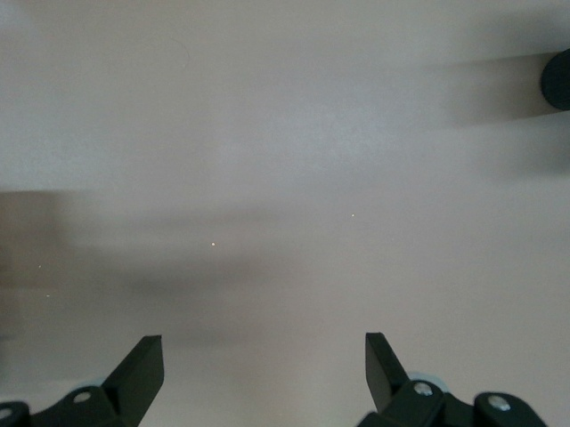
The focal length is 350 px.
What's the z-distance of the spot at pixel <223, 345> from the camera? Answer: 62.6 cm
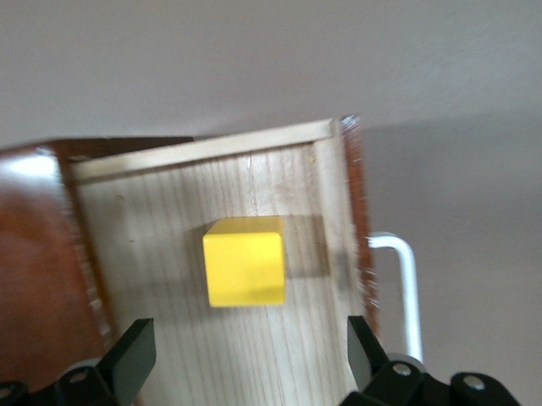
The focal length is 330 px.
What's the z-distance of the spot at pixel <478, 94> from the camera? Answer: 31.9 cm
